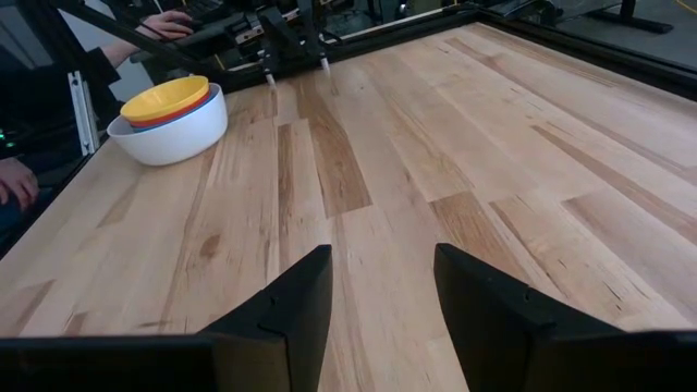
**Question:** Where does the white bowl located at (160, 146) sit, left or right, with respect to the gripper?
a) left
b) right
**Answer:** a

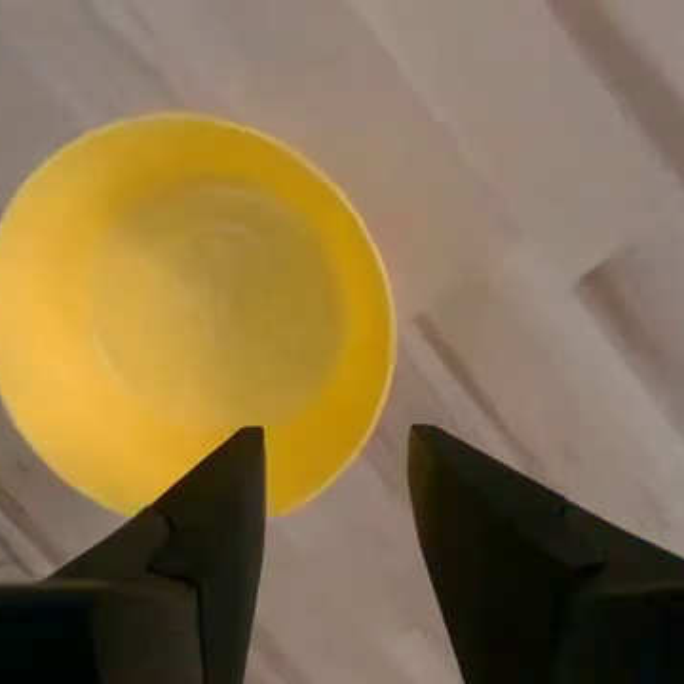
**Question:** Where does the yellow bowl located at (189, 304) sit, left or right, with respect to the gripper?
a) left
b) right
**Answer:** a

